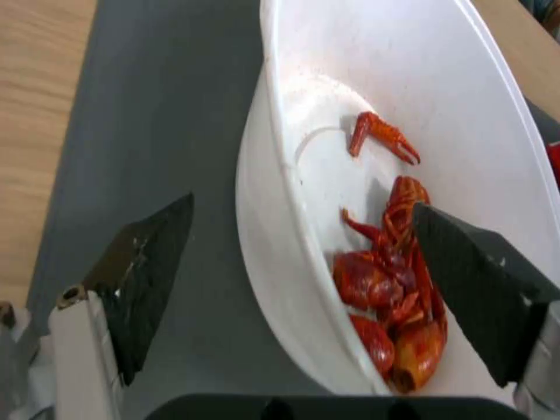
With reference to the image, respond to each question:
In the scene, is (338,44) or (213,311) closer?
(213,311)

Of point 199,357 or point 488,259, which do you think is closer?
point 488,259

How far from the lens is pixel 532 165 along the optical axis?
7.91 inches

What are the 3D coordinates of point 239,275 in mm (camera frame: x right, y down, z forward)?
(-27, 32, 187)

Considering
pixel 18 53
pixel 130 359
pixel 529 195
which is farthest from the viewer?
pixel 529 195

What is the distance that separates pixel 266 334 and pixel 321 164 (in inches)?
3.92

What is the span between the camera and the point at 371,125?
226mm

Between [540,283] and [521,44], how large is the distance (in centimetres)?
80.0

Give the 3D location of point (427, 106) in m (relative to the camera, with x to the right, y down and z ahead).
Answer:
(0.121, -0.064, 0.230)

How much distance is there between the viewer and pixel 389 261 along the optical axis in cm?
19.2

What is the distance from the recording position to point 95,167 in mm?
159

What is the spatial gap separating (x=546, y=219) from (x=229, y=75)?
0.239 m

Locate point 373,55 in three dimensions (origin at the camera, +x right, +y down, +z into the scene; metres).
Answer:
(0.072, -0.090, 0.218)

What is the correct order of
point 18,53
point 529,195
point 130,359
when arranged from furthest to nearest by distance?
1. point 529,195
2. point 18,53
3. point 130,359

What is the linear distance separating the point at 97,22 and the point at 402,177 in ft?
0.748

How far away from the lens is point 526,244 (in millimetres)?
198

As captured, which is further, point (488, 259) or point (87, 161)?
point (87, 161)

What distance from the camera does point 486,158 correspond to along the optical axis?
0.716 feet

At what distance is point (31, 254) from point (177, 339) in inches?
3.08

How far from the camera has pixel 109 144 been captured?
16.5cm

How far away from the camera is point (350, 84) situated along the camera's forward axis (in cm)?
22.9

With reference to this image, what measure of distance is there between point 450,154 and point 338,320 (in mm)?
197

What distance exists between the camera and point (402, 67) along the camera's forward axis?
0.222 m
